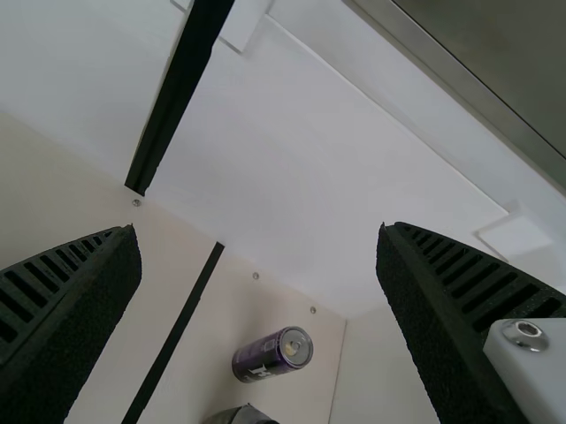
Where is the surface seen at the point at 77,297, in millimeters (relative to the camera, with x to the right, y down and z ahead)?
(-47, 19, 78)

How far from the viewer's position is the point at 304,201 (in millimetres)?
531

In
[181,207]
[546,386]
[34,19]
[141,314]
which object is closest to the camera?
[546,386]

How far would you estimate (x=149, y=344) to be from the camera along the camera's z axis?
513 millimetres

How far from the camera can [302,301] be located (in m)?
0.70

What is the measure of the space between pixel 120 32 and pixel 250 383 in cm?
54.0

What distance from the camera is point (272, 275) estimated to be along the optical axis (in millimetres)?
691

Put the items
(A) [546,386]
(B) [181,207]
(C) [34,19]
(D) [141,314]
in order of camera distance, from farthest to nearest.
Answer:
1. (B) [181,207]
2. (D) [141,314]
3. (C) [34,19]
4. (A) [546,386]

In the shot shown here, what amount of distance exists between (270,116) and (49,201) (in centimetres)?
37.7

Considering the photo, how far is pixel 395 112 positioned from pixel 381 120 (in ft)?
0.60

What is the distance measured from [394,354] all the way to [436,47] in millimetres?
473

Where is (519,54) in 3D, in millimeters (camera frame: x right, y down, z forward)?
(314, -209, 457)

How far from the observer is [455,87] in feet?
1.67

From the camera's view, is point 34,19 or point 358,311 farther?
point 358,311

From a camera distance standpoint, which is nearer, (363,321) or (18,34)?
(18,34)

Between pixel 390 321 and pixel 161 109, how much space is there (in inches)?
20.24

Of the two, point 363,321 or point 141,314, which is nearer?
point 141,314

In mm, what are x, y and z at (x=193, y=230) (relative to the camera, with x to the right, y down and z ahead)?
(-168, 36, 648)

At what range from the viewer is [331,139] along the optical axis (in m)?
0.44

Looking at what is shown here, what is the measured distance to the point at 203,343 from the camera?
1.828ft

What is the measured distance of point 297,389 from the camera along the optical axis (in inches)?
23.79

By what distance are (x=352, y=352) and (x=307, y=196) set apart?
338 mm

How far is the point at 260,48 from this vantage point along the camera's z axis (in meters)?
0.38
